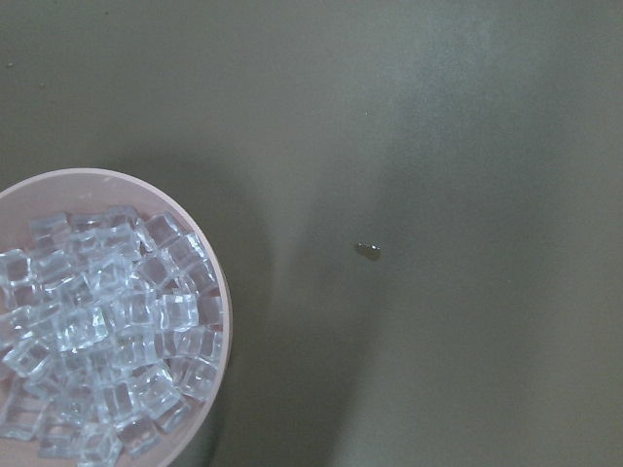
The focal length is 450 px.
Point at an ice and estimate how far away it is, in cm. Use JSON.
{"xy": [178, 308], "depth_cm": 30.5}
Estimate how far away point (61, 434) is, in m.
0.298
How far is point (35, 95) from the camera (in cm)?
40.7
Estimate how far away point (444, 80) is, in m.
0.373
